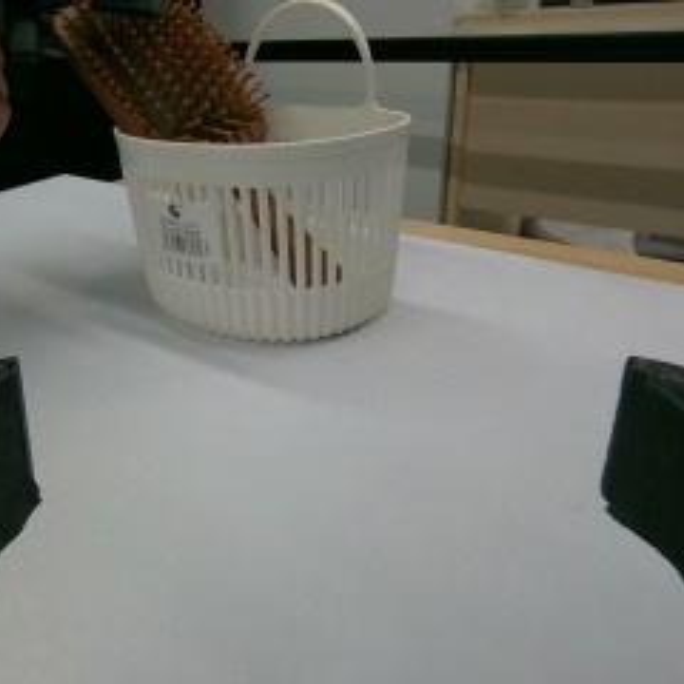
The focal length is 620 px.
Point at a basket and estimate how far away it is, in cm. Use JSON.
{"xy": [263, 218], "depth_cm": 28.4}
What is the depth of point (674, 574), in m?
0.184
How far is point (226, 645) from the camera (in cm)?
17.1
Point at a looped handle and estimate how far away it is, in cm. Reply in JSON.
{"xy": [369, 66], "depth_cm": 32.8}
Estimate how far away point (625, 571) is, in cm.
18.7
